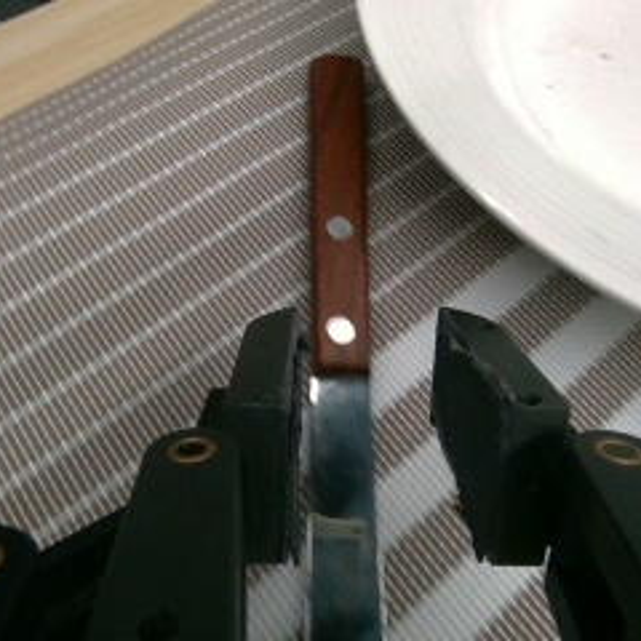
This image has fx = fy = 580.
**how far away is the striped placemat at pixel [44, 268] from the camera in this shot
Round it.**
14 cm

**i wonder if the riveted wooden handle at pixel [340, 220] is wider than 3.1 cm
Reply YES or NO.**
NO

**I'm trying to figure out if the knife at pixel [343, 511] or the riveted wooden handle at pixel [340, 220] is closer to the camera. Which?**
the knife

